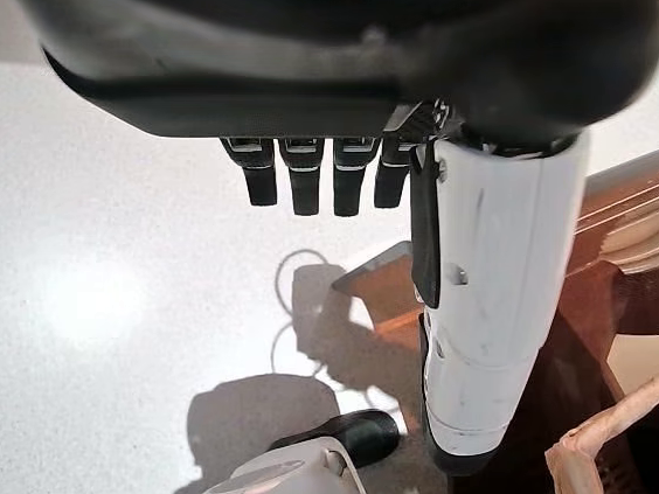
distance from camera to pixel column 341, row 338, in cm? 56.3 centimeters
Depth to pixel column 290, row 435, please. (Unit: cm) 51.8 centimeters
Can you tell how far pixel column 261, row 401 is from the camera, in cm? 52.9 centimeters
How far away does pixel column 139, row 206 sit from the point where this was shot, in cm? 61.0 centimeters
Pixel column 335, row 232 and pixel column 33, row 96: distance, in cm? 58.8 centimeters
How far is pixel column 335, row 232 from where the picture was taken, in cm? 61.9 centimeters
